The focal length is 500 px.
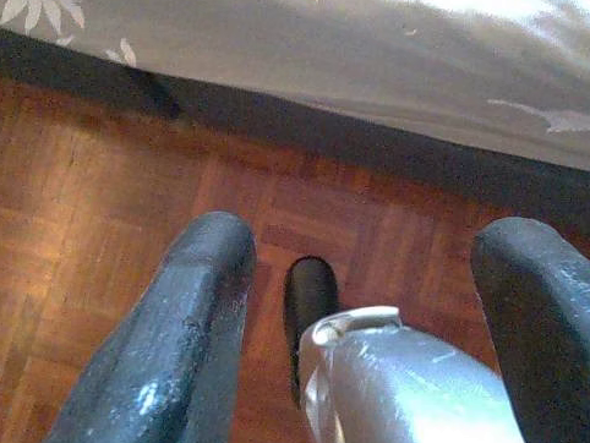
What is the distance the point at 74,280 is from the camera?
682mm

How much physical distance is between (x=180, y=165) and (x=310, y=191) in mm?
180

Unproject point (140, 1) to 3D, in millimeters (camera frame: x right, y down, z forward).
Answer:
(-102, -145, 327)

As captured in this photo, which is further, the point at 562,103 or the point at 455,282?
the point at 455,282

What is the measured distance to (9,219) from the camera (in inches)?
27.09

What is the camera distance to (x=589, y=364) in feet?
0.198

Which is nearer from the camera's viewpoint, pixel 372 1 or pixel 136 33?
pixel 372 1

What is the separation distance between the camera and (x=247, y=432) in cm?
66.9

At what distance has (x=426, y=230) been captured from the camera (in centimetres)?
66.4

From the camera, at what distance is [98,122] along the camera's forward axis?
2.242 feet

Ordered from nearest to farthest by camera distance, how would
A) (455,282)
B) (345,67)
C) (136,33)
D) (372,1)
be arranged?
(372,1) < (345,67) < (136,33) < (455,282)

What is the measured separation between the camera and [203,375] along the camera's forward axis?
65mm

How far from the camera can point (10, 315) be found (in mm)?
685

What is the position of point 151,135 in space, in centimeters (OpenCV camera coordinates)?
(-19.5, -11.7, 67.9)

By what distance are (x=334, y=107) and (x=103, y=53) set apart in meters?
0.193

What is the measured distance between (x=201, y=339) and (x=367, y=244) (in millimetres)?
614

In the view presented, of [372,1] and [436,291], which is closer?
[372,1]

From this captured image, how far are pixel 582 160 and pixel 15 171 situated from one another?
0.686 meters

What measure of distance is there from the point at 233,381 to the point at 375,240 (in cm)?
59.4

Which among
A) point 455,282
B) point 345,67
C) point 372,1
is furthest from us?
point 455,282

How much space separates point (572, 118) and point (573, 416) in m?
0.302

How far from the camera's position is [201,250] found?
0.082 meters

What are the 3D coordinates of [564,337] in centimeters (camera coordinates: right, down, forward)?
(3.8, 1.6, 6.6)
